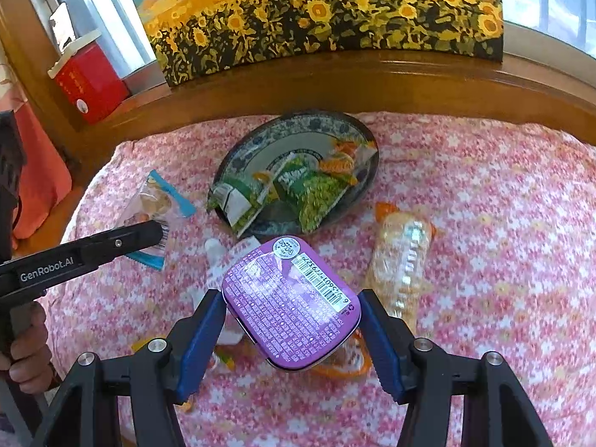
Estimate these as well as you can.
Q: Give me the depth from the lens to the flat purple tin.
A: 0.105m
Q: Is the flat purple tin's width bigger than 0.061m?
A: no
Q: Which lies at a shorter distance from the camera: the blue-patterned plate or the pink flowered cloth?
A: the pink flowered cloth
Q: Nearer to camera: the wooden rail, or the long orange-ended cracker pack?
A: the long orange-ended cracker pack
